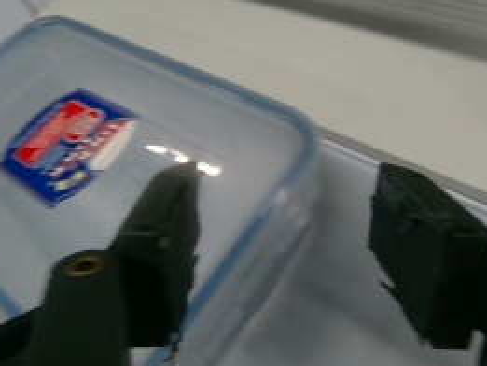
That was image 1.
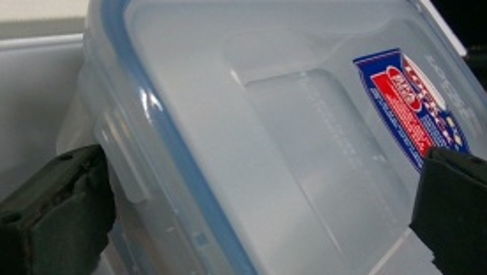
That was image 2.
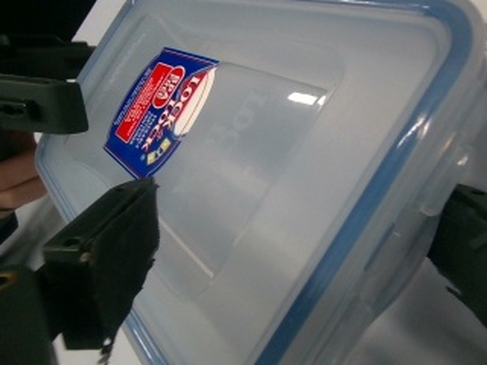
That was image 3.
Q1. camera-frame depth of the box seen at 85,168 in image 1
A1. 0.162 m.

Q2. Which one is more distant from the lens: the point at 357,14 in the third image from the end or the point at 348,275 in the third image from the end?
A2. The point at 357,14 in the third image from the end, I'd say.

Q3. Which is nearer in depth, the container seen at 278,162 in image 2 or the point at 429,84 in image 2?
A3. Should be the container seen at 278,162 in image 2.

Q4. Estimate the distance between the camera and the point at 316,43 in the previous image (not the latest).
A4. 0.122 m.

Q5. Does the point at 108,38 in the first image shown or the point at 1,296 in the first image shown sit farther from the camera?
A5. That would be the point at 108,38 in the first image shown.

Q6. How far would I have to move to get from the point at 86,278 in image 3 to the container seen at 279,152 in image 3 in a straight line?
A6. Straight line: 0.054 m.

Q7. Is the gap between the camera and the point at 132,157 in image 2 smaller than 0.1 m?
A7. Yes.

